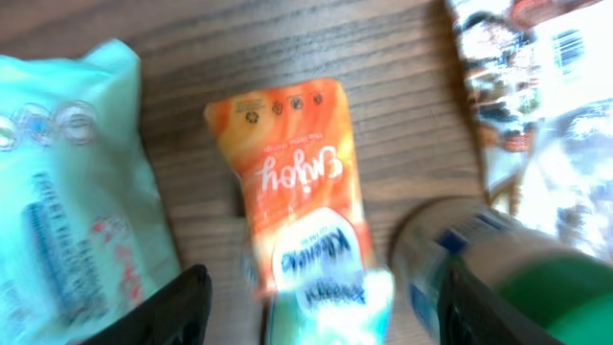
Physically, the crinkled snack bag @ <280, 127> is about 7.1 centimeters in length.
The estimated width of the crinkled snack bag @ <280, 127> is 4.3 centimeters.
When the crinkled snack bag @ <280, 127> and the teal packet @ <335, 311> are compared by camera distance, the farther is the teal packet.
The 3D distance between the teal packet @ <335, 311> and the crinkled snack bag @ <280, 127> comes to 8.3 centimeters.
